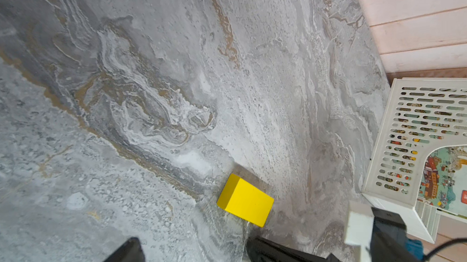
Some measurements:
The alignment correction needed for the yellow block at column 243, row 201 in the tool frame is 1.3 centimetres to the left and 8.3 centimetres down.
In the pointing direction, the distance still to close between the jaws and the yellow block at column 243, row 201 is 9.9 centimetres.
